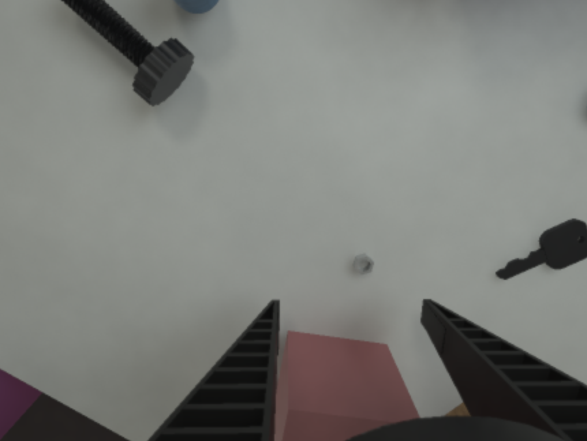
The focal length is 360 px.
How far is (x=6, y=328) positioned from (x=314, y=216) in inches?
7.33

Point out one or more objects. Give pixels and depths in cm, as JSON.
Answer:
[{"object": "nut", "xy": [366, 268], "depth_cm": 19.5}, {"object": "cube", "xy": [332, 397], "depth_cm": 16.1}, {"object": "bolt", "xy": [157, 66], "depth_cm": 14.2}, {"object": "key", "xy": [554, 249], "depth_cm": 19.4}]

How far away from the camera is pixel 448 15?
0.166 m

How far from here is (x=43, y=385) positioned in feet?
0.701

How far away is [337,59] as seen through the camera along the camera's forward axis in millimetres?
169

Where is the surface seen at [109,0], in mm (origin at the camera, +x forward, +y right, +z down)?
(161, -81, -97)

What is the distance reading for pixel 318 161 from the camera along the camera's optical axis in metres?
0.182

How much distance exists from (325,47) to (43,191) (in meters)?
0.157

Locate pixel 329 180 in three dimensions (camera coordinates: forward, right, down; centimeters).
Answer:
(18.4, 1.8, -2.0)

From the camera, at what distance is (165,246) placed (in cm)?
19.2

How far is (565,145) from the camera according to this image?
0.182 meters

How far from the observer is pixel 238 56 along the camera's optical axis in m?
0.168

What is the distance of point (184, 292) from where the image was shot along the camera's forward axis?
199 mm
